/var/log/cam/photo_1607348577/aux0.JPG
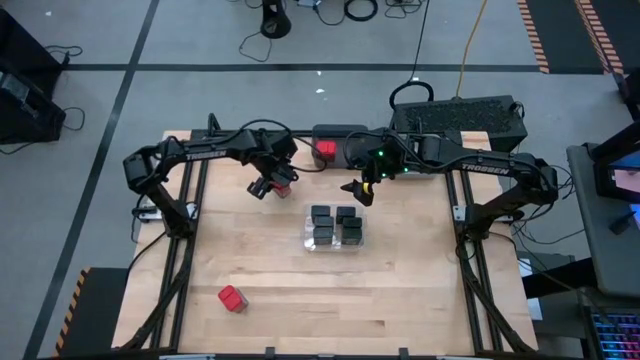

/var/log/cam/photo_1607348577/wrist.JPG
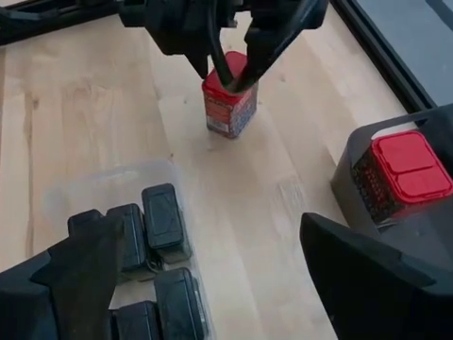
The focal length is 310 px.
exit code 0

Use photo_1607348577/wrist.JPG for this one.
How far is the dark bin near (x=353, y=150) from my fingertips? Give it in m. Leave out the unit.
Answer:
0.240
